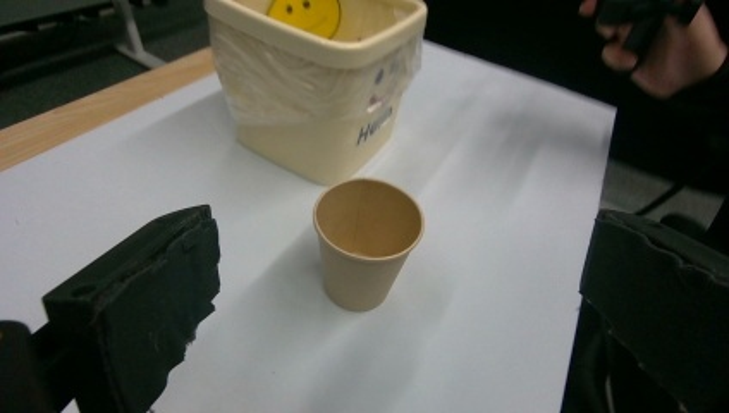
As far as I can tell, the spot at pixel (547, 236) is 36.8 cm from the camera.
The cream square bin at (318, 95) has a depth from the camera of 30.1 cm.
The small brown paper cup at (368, 240) has a depth from the camera of 31.0 cm.
Seen from the camera, the spot at pixel (508, 372) lies at a depth of 26.9 cm.
The distance from the camera to the spot at pixel (540, 190) is 41.5 cm.
Of the spot at pixel (671, 57) and the spot at pixel (626, 365), nearest the camera position is the spot at pixel (626, 365).
